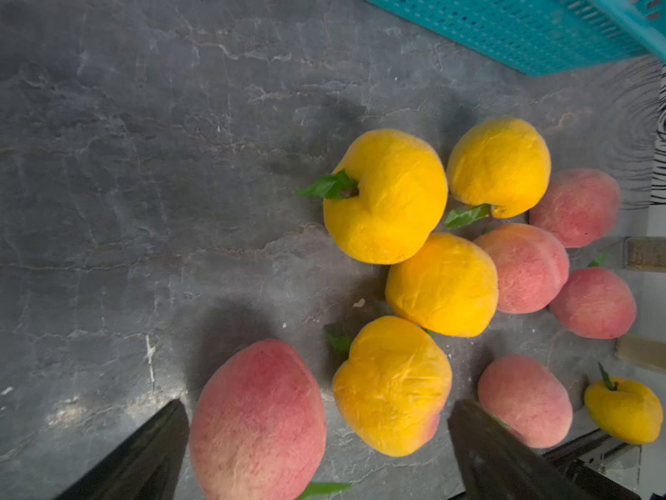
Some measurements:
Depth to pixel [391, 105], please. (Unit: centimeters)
~23.5 cm
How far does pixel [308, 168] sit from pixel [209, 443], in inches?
~6.3 in
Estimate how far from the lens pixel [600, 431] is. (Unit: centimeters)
~47.0 cm
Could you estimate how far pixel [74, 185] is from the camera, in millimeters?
~134 mm
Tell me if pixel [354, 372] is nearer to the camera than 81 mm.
no
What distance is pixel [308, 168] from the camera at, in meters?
~0.199 m
